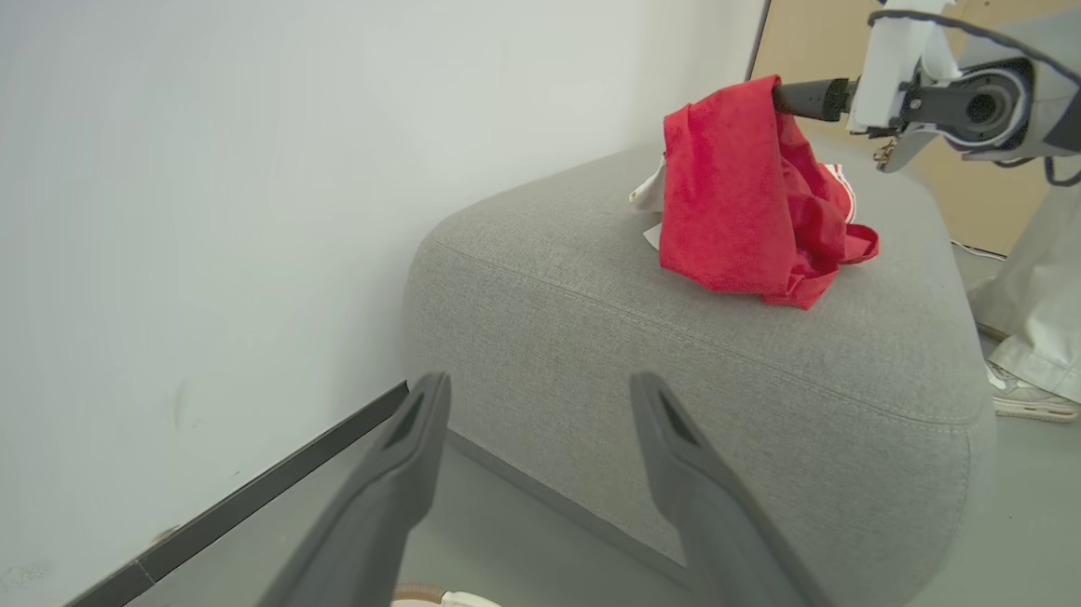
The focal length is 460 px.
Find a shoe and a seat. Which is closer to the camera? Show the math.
Shoe: pixel (1020, 400), depth ≈ 74.5 cm
Seat: pixel (700, 372), depth ≈ 34.2 cm
Depths: 34.2 < 74.5
Closer: seat
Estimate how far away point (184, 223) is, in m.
0.378
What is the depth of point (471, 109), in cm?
60.1
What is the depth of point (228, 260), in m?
0.421
